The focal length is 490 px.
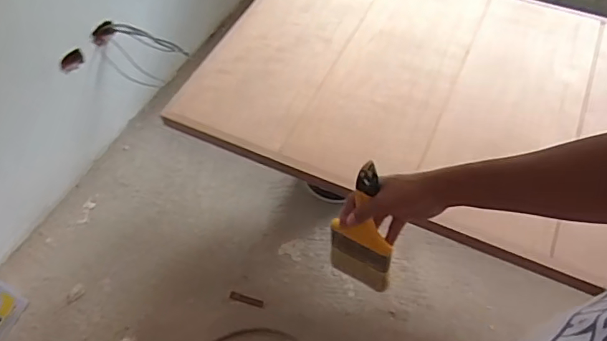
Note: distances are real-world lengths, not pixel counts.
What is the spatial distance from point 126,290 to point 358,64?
1.050m

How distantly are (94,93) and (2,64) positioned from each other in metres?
0.313

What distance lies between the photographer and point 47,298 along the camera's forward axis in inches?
62.28

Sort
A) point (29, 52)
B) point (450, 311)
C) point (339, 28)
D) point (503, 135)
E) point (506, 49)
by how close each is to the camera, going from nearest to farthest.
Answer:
point (503, 135), point (506, 49), point (339, 28), point (450, 311), point (29, 52)

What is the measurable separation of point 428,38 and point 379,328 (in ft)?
2.896

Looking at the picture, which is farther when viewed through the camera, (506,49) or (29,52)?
(29,52)

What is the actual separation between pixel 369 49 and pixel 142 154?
3.570 ft

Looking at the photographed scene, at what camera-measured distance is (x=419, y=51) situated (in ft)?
4.111

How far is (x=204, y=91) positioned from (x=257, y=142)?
7.80 inches

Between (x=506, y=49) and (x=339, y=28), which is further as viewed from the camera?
(x=339, y=28)

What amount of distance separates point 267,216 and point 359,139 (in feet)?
2.320

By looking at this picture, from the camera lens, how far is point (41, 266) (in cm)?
163.7

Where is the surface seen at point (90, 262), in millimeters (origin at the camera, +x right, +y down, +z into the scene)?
(-736, 317, 1673)

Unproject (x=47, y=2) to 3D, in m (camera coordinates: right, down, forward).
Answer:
(-0.854, -0.561, 1.611)

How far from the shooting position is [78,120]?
6.266 feet

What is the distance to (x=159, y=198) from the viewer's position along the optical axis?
1.807m

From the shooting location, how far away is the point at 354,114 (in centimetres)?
118.7

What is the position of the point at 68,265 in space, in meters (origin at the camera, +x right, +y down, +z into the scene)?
(-0.801, 0.324, 1.656)

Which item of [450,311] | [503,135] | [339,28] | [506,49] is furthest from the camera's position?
[450,311]

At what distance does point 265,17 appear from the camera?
1.330 metres

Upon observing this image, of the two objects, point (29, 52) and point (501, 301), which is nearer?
point (501, 301)

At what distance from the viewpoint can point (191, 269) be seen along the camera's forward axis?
5.365 ft

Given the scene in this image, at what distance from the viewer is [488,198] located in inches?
22.92
